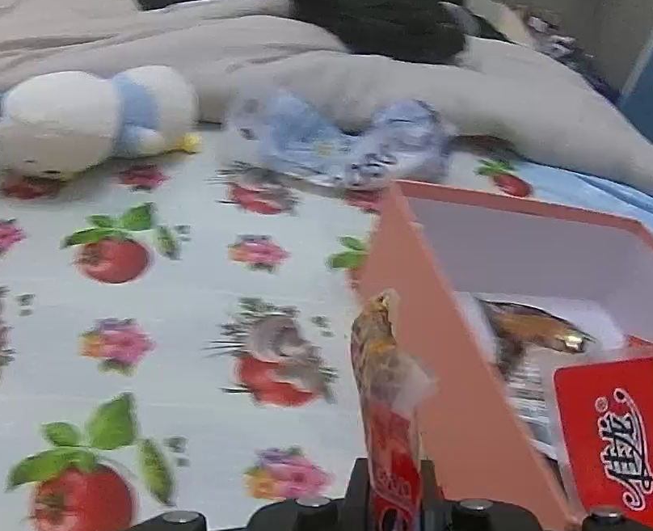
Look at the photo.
the spot at [82, 398]/the spot at [397, 407] farther from lens - the spot at [82, 398]
the spot at [227, 280] distance from lens - 553 mm
the spot at [612, 448] to the spot at [82, 398] dist - 362 mm
farther item, the spot at [463, 375] vs the spot at [650, 121] - the spot at [650, 121]
